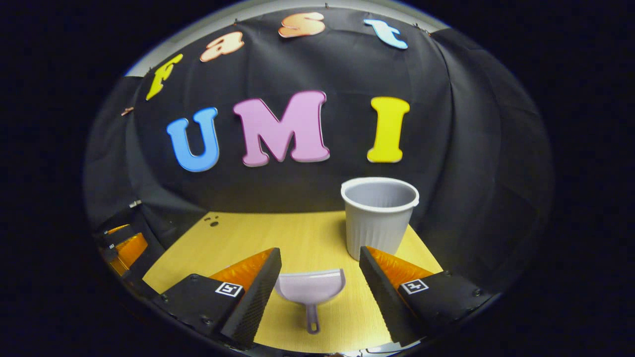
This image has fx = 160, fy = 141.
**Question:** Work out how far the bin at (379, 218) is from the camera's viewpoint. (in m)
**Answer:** 0.330 m

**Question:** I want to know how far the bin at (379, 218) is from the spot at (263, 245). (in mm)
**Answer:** 418 mm

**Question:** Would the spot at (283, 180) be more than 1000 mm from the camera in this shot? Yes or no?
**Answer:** no

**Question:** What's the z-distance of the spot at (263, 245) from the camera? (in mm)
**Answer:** 511 mm

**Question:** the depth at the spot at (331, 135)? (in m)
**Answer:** 0.511 m

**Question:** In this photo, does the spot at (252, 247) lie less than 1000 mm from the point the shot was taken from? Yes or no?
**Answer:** yes

